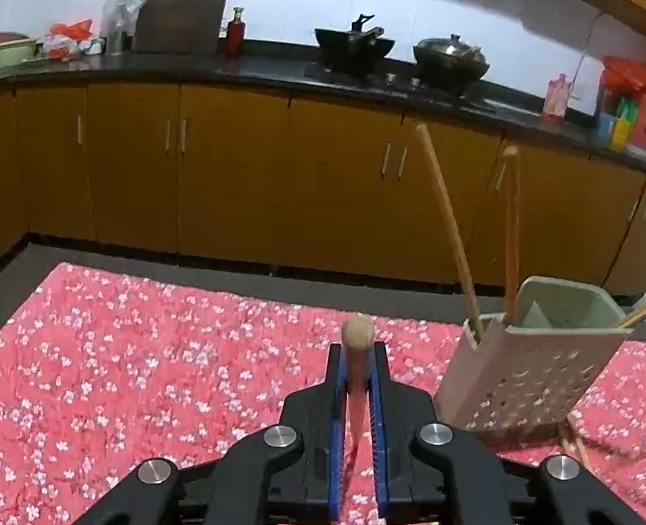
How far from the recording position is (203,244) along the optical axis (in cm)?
151.4

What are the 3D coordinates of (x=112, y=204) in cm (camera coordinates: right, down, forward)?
(-81.7, -21.8, 141.9)

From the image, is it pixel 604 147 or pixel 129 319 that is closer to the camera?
pixel 129 319

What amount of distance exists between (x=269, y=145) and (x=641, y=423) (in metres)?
1.261

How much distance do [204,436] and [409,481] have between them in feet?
0.877

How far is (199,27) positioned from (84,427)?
1759 mm

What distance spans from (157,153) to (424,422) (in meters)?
1.436

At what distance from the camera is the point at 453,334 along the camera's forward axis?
1.460 feet

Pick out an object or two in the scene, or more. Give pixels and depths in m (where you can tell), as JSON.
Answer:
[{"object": "pale wooden chopstick", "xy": [357, 337]}, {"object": "beige perforated plastic utensil holder", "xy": [531, 373], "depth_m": 0.263}]

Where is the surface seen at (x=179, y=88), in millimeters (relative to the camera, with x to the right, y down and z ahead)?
(-485, -567, 1204)

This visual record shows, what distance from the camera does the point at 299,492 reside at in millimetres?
67

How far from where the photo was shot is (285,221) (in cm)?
146.8

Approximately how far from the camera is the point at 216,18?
1.525m

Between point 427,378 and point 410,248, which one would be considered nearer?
point 427,378

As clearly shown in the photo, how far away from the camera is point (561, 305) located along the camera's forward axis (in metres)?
0.298

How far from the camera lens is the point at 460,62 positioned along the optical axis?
1.349 metres

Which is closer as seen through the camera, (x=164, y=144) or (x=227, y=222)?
(x=164, y=144)

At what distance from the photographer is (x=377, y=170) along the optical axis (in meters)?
1.365
